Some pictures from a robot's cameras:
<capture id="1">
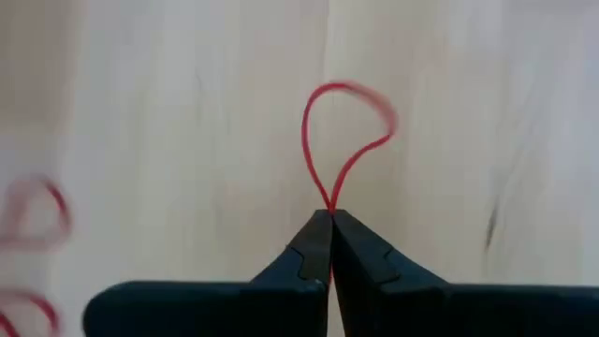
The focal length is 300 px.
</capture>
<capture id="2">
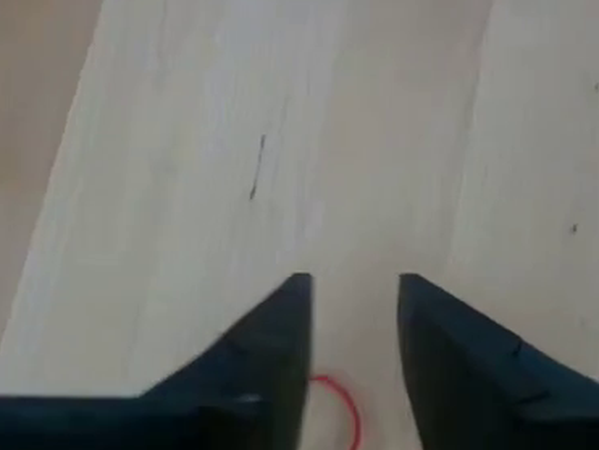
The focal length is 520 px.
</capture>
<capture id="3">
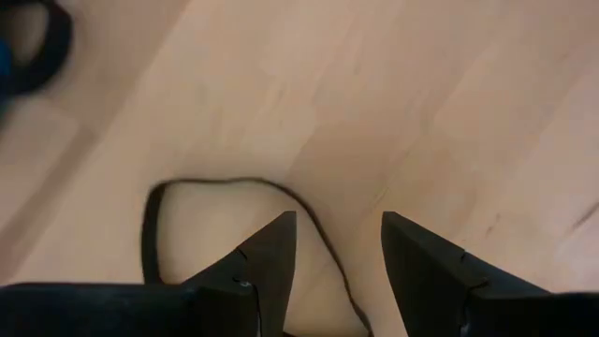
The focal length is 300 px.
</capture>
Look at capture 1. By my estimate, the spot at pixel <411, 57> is 6.4 inches from the camera.
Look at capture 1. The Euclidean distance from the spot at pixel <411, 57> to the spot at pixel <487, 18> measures 1.8 inches.
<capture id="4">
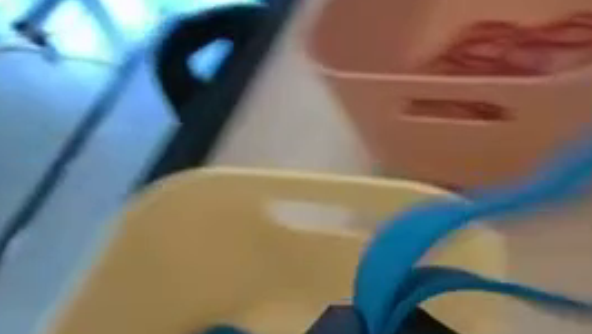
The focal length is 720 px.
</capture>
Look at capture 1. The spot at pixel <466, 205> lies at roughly 6.3 inches from the camera.
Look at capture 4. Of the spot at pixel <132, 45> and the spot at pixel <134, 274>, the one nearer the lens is the spot at pixel <134, 274>.
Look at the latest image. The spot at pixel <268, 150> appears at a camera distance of 15.7 inches.
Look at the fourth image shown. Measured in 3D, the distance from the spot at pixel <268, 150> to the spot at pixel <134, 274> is 5.6 inches.
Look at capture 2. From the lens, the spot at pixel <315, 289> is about 6.5 inches away.
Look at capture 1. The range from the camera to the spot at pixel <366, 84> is 6.4 inches.
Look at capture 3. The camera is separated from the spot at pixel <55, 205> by 6.3 inches.
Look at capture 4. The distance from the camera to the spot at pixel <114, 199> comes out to 73.3 inches.
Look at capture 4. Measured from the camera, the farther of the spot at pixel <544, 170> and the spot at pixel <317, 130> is the spot at pixel <317, 130>.
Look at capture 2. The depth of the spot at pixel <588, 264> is 6.1 inches.
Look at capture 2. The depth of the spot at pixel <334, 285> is 6.4 inches.
